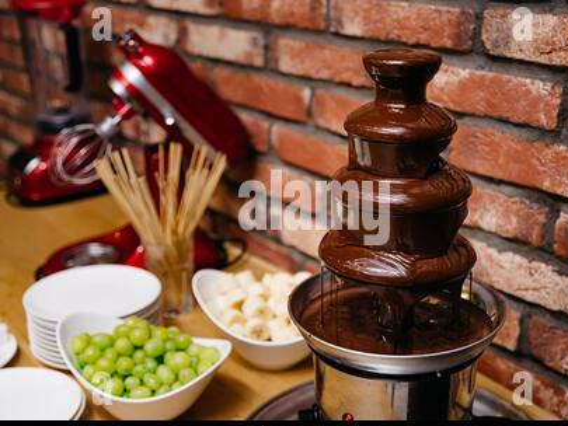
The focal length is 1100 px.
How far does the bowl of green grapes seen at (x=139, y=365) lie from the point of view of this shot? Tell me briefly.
Roughly 1.25m from the viewpoint.
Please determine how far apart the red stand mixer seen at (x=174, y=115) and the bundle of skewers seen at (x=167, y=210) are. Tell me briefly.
Around 0.14m, point to point.
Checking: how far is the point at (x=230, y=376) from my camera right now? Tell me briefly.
Estimated at 1.33m.
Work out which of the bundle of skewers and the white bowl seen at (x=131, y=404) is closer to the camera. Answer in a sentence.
The white bowl is in front.
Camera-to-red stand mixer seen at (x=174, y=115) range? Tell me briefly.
About 1.50m.
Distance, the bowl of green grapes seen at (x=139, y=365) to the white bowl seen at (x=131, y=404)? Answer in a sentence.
It's about 0.06m.
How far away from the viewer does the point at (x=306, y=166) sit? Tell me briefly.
Around 1.53m.
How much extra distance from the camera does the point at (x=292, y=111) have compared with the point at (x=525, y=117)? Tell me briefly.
Something like 0.30m.
